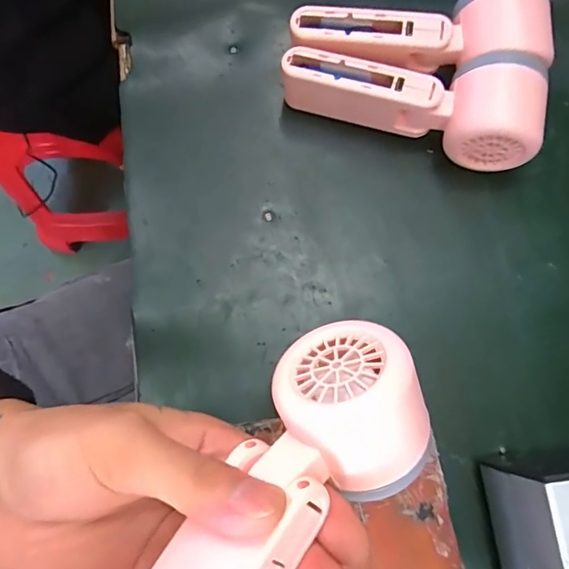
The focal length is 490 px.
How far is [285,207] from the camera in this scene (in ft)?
1.09

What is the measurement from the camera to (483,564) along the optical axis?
287 millimetres

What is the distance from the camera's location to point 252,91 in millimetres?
353

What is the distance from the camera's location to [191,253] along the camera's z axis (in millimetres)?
324

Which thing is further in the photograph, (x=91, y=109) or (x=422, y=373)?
(x=91, y=109)

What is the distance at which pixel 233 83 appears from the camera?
35.2 centimetres

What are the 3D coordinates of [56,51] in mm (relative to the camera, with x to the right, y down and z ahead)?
(-247, -252, 532)

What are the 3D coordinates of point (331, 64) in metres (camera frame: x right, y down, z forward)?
(0.030, -0.140, 0.314)

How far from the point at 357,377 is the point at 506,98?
0.21 metres

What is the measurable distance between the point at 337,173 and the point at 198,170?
97 millimetres

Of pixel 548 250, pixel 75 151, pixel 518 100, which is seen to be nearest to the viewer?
pixel 518 100

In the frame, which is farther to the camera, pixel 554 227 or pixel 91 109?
pixel 91 109

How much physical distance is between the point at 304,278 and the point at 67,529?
18.8 centimetres

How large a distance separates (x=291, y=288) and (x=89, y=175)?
97.2 cm

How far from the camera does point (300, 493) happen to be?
174 mm

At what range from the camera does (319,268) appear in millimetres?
323

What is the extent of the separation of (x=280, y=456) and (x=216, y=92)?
0.26 metres

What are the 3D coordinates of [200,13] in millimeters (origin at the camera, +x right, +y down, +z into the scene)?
(-62, -200, 363)

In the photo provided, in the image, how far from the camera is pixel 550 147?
13.57 inches

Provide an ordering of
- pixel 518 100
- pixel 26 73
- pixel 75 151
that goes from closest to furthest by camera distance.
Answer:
pixel 518 100 < pixel 26 73 < pixel 75 151

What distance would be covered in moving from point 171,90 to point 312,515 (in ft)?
0.95

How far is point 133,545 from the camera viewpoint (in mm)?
206

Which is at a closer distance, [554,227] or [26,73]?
[554,227]
